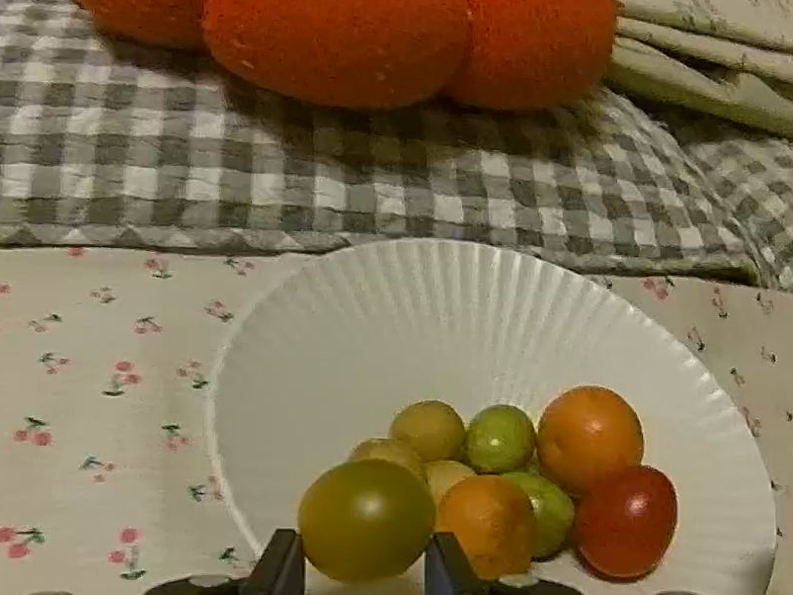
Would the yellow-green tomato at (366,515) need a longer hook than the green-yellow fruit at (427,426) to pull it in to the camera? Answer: no
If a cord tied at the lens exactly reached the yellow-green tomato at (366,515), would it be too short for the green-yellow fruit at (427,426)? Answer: yes
